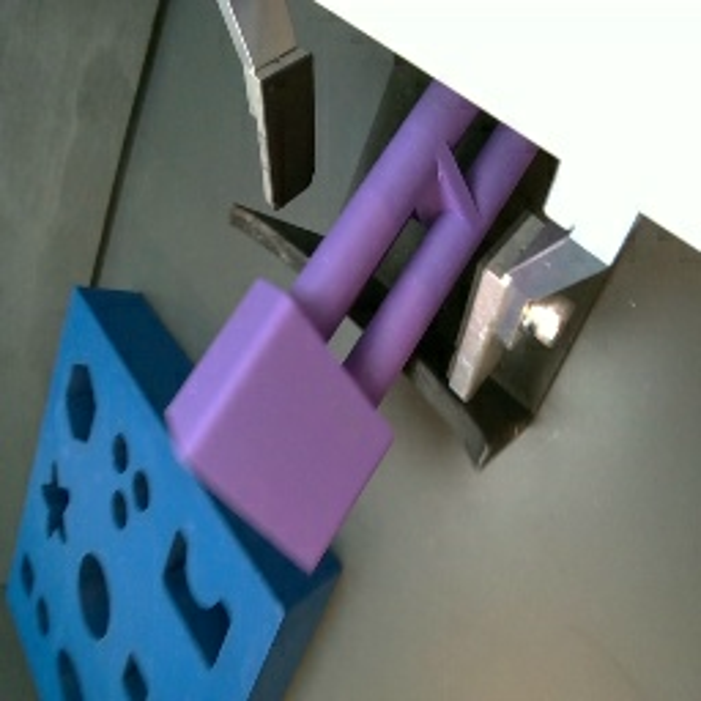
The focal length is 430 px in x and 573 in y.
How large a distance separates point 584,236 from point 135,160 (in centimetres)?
34.3

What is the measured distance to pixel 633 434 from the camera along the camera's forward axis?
161 mm

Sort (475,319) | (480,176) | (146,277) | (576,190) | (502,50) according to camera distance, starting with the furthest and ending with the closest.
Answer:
(146,277)
(480,176)
(475,319)
(576,190)
(502,50)

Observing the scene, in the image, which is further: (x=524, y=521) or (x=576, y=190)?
(x=524, y=521)

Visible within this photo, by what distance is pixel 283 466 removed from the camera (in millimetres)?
119

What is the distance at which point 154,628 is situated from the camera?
0.807 ft

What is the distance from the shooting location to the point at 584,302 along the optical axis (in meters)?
0.164

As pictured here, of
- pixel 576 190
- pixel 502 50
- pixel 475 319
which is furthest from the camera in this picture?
pixel 475 319

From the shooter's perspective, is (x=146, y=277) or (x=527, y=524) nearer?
(x=527, y=524)

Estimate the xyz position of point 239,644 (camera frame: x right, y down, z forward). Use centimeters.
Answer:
(-5.0, 10.7, 20.8)

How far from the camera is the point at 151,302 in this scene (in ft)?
1.080

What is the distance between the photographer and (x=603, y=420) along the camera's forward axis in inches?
6.57

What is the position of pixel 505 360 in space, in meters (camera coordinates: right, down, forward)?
(0.068, 0.002, 0.179)

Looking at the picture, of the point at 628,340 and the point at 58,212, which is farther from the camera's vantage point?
the point at 58,212

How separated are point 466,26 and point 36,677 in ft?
1.420

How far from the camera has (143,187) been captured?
33.4cm

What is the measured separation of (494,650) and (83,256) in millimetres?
368

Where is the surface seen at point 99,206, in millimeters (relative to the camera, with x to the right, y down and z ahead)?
(-198, -90, 347)

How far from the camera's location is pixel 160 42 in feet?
1.056

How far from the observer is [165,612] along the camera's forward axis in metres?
0.241

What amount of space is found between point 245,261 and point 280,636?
165mm

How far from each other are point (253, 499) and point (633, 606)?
149 mm

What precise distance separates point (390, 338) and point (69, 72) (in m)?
0.318
